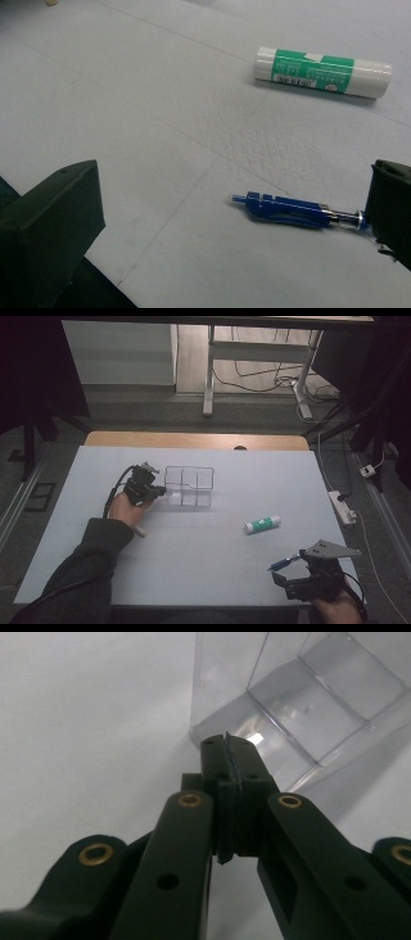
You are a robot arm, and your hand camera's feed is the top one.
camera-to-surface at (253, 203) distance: 17.9 cm
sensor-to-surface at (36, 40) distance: 30.5 cm
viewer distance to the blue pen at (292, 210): 17.3 cm
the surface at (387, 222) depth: 8.6 cm
